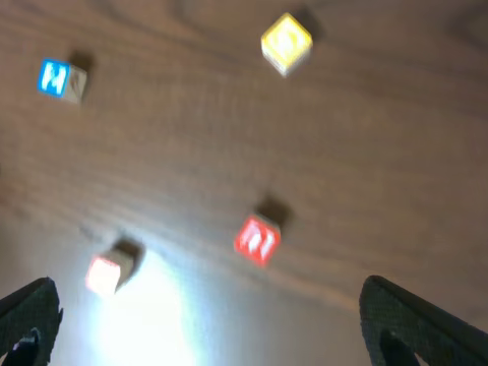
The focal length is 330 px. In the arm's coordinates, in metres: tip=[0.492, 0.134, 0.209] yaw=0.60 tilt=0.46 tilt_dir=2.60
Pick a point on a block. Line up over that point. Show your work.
Block: at (287, 42)
Spot straight below the gripper: (249, 220)
Error right in the image ≈ 0.030 m
Error up in the image ≈ 0.144 m
Image right, in the arm's axes = (cos(yaw), sin(yaw)) = (cos(0.60), sin(0.60)) = (0.825, 0.565)
Image up, in the arm's axes = (-sin(yaw), cos(yaw)) = (-0.565, 0.825)
Move = error right · image right + error up · image up = 0.030 · (0.825, 0.565) + 0.144 · (-0.565, 0.825) = (-0.057, 0.136) m
Goal = tip + move = (0.492, 0.134) + (-0.057, 0.136) = (0.435, 0.270) m
Length of the move = √((-0.057)² + 0.136²) = 0.147 m
Lined up to begin with (within 0.02 m)? 0.147 ≥ 0.02, so no
